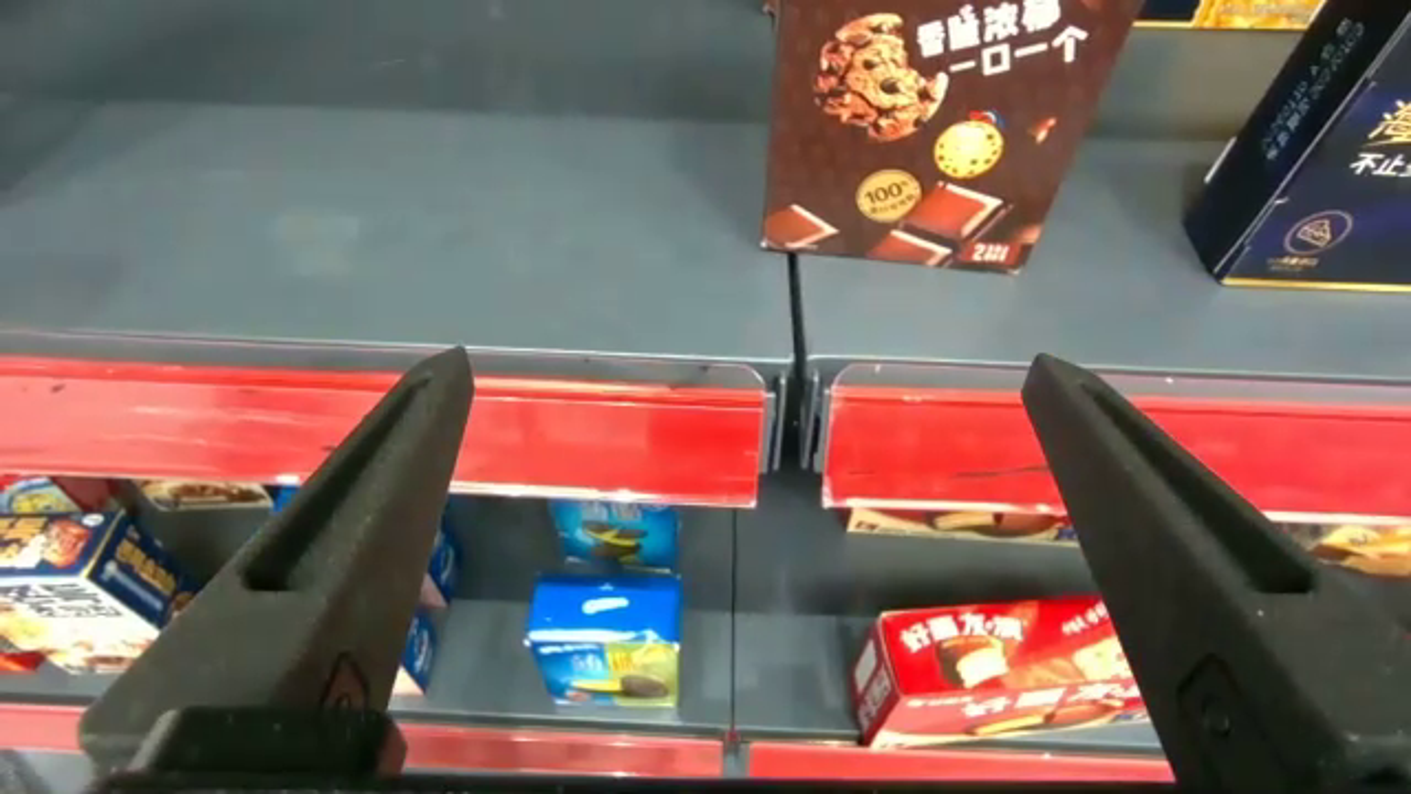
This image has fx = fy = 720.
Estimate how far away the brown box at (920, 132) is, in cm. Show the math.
Actual size: about 8.7 cm
Endpoints: (771, 128), (1082, 137)
Apparent size = sqrt((1082 - 771)^2 + (137 - 128)^2) = 311 px
Distance = focal length * actual size / apparent size = 720 * 8.7 / 311 = 20.1 cm
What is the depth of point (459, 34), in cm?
36.2
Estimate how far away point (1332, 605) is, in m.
0.074
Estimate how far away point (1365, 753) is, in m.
0.062
